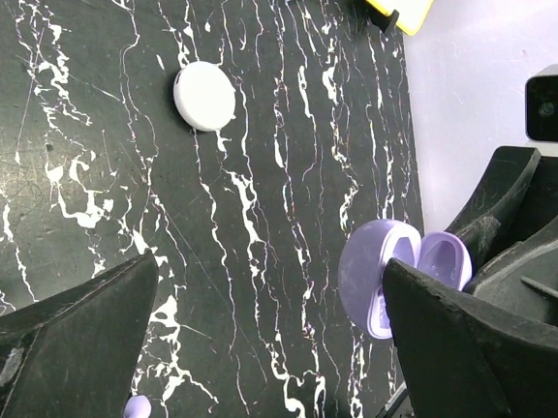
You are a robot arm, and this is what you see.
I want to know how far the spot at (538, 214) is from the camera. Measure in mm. 206 mm from the camera.
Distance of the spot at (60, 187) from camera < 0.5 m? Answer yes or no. yes
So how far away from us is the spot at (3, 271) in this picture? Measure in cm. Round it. The spot at (3, 271) sits about 19 cm away.
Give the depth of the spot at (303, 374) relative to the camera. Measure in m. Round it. 0.37 m, roughly.
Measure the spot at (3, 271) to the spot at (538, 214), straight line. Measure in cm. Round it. Around 28 cm.
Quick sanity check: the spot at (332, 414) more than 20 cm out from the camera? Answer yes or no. yes
